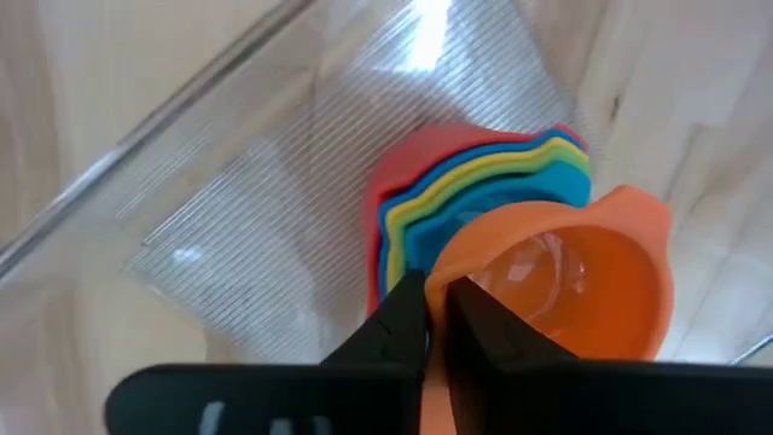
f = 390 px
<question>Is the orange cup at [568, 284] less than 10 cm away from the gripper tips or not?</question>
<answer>Yes</answer>
